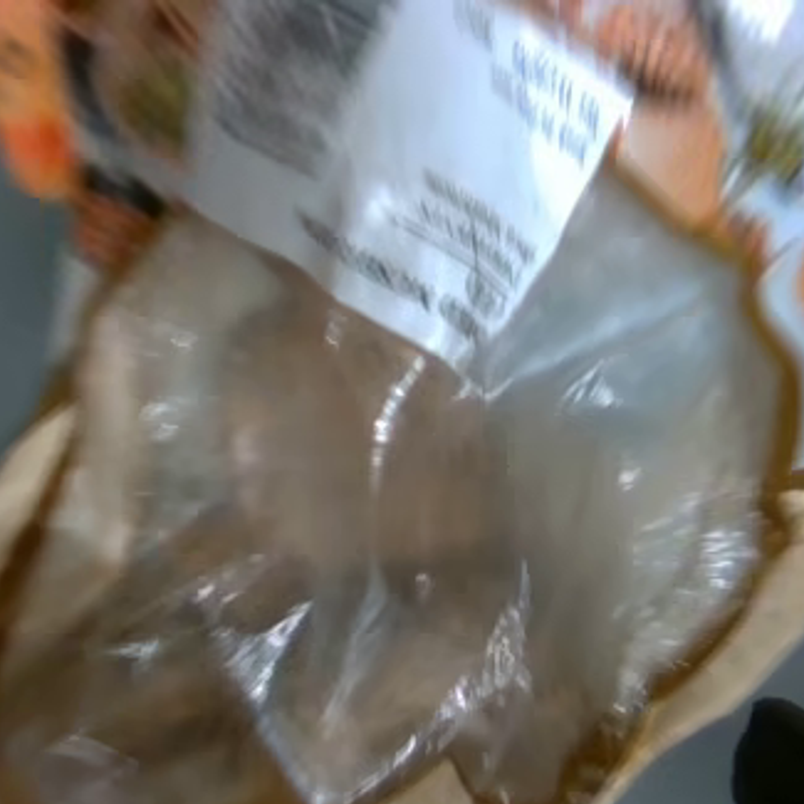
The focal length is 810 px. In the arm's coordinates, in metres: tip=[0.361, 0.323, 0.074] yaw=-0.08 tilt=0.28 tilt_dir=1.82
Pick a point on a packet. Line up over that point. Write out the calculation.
Packet: pixel (382, 570)
Spot straight below the gripper: (378, 598)
Gap right in the image ~ 0.001 m
Gap up in the image ~ 0.005 m
Image right, in the arm's axes = (cos(yaw), sin(yaw)) = (cos(-0.08), sin(-0.08)) = (0.997, -0.080)
Image up, in the arm's axes = (-sin(yaw), cos(yaw)) = (0.080, 0.997)
Move = gap right * image right + gap up * image up = 0.001 * (0.997, -0.080) + 0.005 * (0.080, 0.997) = (0.001, 0.005) m
Goal = tip + move = (0.361, 0.323) + (0.001, 0.005) = (0.362, 0.328) m
Distance to move = sqrt(0.001**2 + 0.005**2) = 0.005 m
Lined up before moving (within 0.02 m)? 0.005 < 0.02, so yes
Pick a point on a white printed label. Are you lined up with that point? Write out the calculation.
White printed label: pixel (406, 149)
Spot straight below the gripper: (378, 598)
Gap right in the image ~ 0.003 m
Gap up in the image ~ 0.072 m
Image right, in the arm's axes = (cos(yaw), sin(yaw)) = (cos(-0.08), sin(-0.08)) = (0.997, -0.080)
Image up, in the arm's axes = (-sin(yaw), cos(yaw)) = (0.080, 0.997)
Move = gap right * image right + gap up * image up = 0.003 * (0.997, -0.080) + 0.072 * (0.080, 0.997) = (0.009, 0.072) m
Goal = tip + move = (0.361, 0.323) + (0.009, 0.072) = (0.370, 0.395) m
Distance to move = sqrt(0.009**2 + 0.072**2) = 0.073 m
Lined up (within 0.02 m)? 0.073 >= 0.02, so no
